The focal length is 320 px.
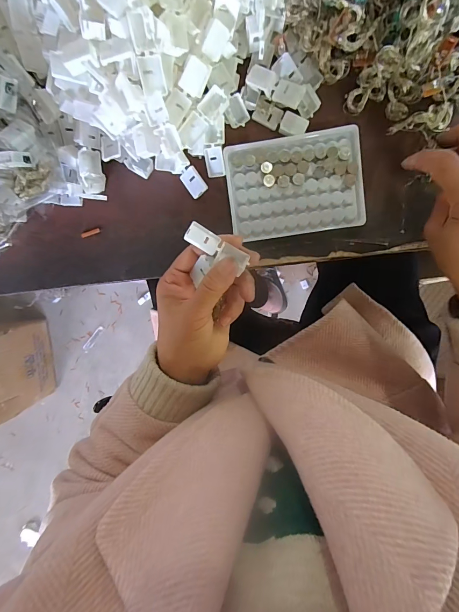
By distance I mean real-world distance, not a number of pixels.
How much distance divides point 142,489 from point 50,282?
0.860 feet

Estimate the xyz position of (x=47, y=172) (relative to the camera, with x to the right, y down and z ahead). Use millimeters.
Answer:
(-176, -129, 309)

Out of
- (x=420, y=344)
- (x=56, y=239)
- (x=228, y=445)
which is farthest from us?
(x=420, y=344)

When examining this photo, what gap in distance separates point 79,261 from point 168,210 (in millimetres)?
119

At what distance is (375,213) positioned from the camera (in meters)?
0.319

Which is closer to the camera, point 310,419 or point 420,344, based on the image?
point 310,419

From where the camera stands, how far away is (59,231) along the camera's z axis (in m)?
0.355

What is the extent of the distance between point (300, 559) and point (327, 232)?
27.0 cm

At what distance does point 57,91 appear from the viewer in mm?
283

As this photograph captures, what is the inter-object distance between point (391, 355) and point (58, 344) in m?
1.130

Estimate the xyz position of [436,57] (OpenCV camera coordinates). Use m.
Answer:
(0.170, -0.205, 0.264)

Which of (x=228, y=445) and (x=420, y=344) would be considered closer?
(x=228, y=445)

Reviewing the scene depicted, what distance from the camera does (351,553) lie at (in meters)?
0.155

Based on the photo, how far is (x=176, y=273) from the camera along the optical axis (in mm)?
282

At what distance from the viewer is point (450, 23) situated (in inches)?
10.24

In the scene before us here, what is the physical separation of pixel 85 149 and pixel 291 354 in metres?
0.316

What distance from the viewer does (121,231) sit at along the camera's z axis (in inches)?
13.90

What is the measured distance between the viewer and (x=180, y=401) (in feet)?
0.972

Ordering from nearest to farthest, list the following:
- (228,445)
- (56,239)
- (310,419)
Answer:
(310,419), (228,445), (56,239)

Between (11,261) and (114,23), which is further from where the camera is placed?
(11,261)

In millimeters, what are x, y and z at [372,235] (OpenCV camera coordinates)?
(144, -71, 322)

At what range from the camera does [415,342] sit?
431 mm

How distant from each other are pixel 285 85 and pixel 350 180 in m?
0.107
